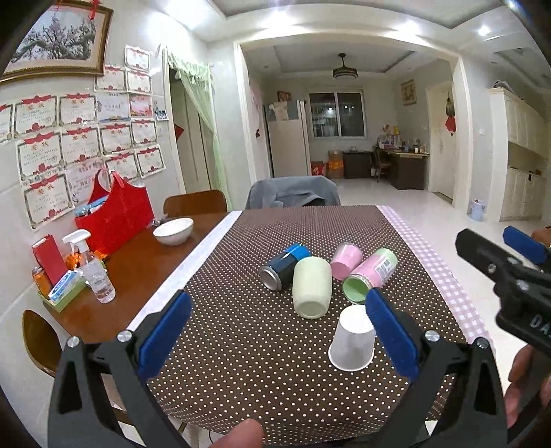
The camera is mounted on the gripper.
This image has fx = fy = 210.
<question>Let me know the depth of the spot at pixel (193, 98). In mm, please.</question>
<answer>The camera is 1687 millimeters from the spot at pixel (193, 98).</answer>
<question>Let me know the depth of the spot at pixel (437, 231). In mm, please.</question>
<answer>The camera is 1911 millimeters from the spot at pixel (437, 231).</answer>
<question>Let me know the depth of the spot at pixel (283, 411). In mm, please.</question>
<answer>The camera is 203 millimeters from the spot at pixel (283, 411).</answer>
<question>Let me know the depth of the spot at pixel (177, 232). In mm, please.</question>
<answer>The camera is 694 millimeters from the spot at pixel (177, 232).</answer>
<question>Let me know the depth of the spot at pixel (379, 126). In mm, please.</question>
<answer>The camera is 4254 millimeters from the spot at pixel (379, 126).</answer>
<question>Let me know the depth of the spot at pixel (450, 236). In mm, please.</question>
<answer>The camera is 1773 millimeters from the spot at pixel (450, 236).</answer>
